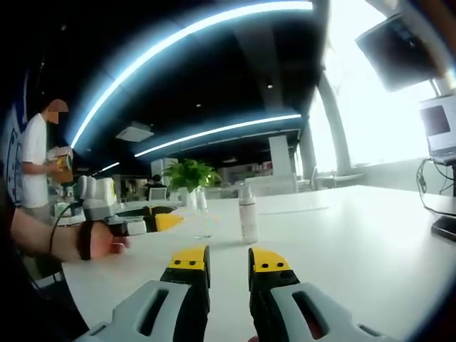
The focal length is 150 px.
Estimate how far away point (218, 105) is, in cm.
301.1
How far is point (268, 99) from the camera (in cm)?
296.2
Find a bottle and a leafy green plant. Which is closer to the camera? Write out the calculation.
Bottle: at (247, 203), depth ≈ 29.3 cm
Leafy green plant: at (189, 174), depth ≈ 90.9 cm
Compare the depths: 29.3 < 90.9
Closer: bottle
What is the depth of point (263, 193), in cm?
125.3
